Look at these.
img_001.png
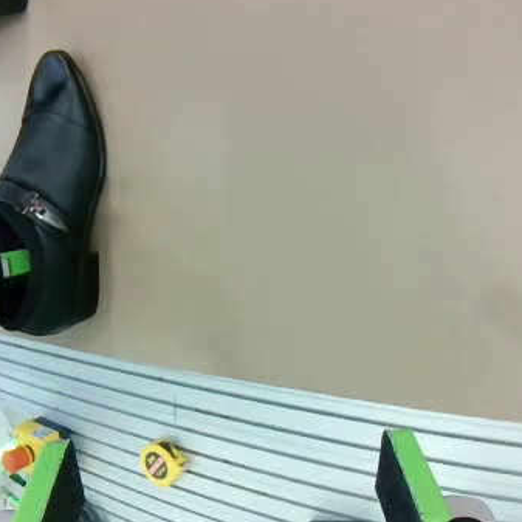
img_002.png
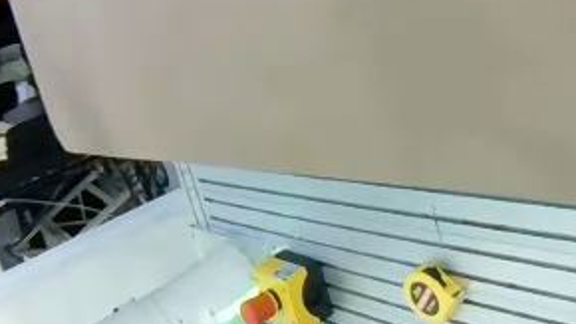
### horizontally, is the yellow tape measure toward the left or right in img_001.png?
Left

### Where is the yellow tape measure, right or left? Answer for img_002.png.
Right

